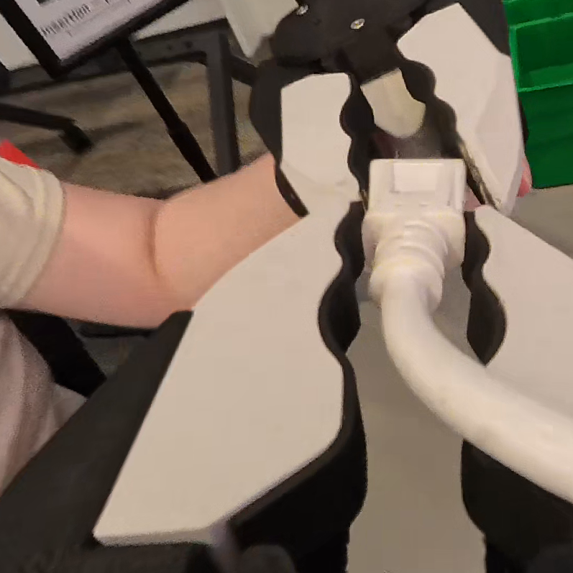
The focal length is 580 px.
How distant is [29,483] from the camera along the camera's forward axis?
7.9cm

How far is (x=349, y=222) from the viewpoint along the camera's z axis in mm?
119

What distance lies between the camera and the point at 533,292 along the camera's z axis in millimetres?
92

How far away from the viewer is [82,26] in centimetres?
90.5

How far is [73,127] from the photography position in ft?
8.481

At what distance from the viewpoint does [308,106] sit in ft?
0.639

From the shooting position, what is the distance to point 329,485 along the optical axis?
73mm
